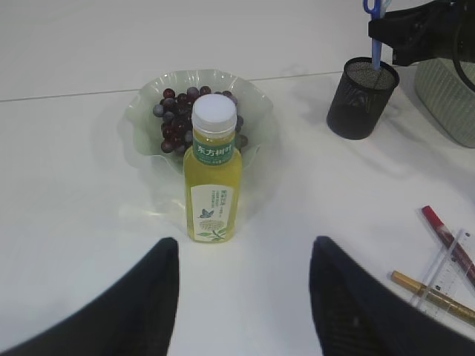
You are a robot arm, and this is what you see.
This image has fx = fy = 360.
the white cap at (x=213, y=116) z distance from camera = 31.8 cm.
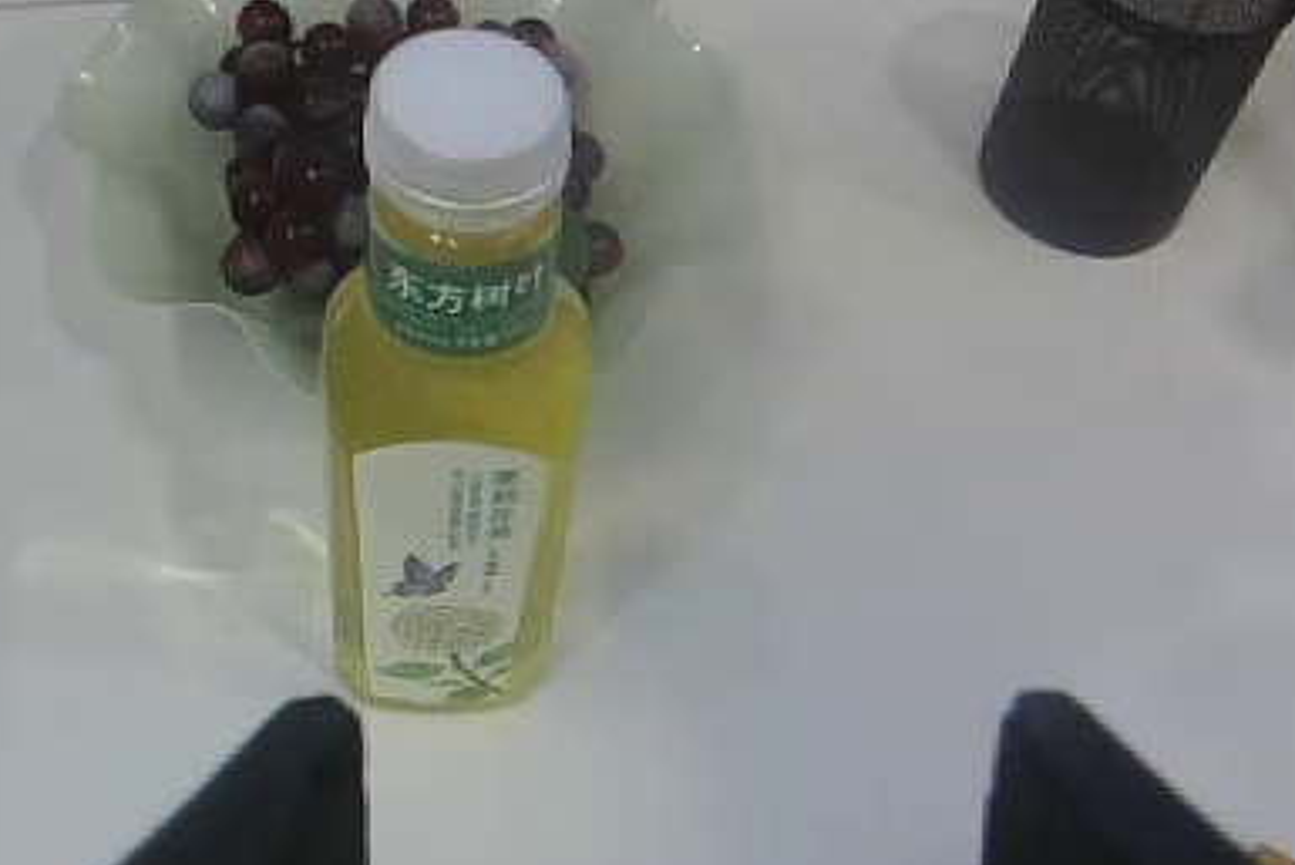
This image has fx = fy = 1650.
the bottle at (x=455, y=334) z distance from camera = 34.9 cm.
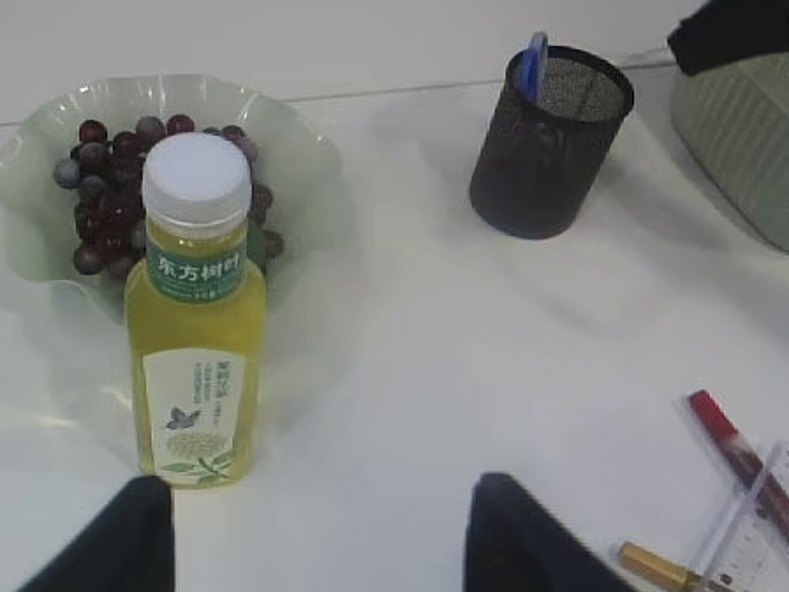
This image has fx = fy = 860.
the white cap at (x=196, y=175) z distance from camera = 32.0 cm.
